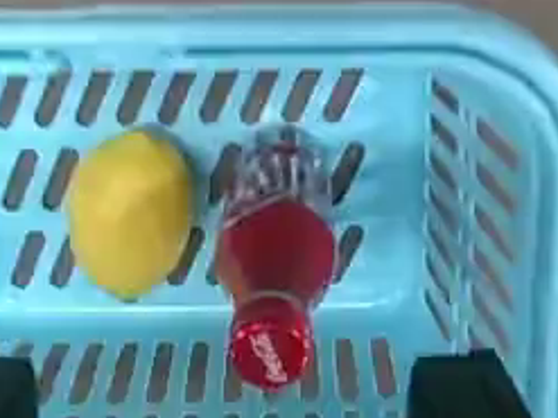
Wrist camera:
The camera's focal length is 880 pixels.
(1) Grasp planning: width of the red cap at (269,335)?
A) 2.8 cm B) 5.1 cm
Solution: A) 2.8 cm
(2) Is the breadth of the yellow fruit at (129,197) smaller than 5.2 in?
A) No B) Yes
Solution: B) Yes
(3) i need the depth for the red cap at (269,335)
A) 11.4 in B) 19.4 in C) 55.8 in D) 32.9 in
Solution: A) 11.4 in
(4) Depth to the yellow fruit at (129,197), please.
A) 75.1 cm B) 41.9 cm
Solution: B) 41.9 cm
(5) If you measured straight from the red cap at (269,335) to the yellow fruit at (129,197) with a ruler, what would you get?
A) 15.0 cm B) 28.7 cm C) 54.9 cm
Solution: A) 15.0 cm
